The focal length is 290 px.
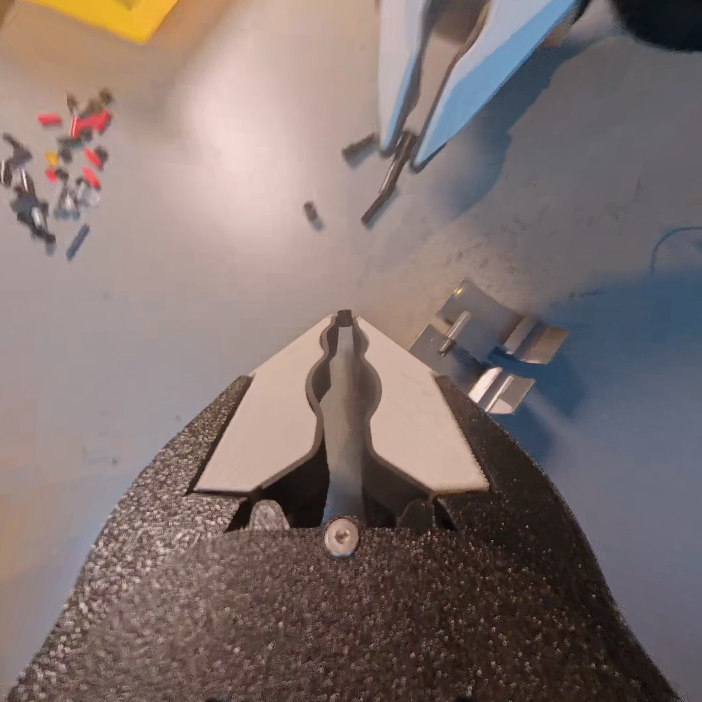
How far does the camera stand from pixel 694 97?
0.561ft

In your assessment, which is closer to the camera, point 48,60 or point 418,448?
point 418,448

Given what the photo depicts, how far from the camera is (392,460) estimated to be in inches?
2.75

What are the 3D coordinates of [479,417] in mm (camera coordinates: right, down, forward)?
(36, 18, 82)

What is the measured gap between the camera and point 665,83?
0.175 meters

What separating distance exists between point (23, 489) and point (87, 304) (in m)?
0.108

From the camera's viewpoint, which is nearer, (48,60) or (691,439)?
(691,439)

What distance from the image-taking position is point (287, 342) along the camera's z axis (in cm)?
16.6

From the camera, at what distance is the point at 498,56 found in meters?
0.094

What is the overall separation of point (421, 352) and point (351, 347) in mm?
37

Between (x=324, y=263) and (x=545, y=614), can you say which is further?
(x=324, y=263)

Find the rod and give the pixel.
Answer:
[383, 190]

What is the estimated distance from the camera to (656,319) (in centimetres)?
14.9

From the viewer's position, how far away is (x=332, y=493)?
0.147 metres

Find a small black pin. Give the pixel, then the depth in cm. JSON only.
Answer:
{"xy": [344, 316], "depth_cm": 16.0}

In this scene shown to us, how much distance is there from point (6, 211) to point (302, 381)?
270mm

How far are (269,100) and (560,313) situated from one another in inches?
9.04

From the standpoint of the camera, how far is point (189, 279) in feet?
0.592

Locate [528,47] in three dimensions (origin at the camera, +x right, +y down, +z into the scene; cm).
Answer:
(5.7, -9.8, 9.5)
